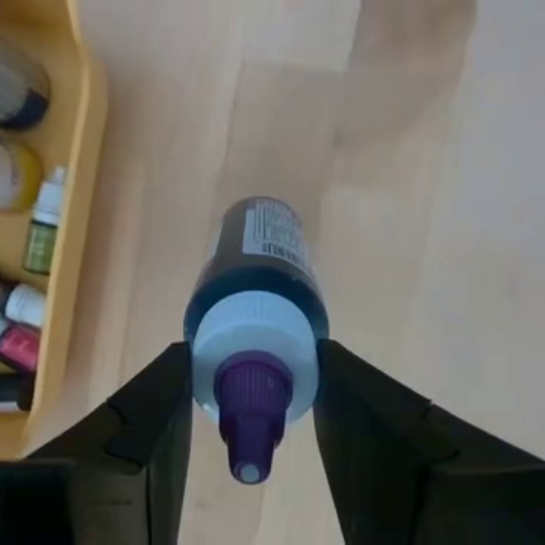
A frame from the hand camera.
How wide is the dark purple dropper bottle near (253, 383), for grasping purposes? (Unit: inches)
about 0.5 in
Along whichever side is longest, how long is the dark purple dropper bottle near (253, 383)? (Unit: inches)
about 0.9 in
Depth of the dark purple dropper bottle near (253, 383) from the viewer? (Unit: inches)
about 3.5 in
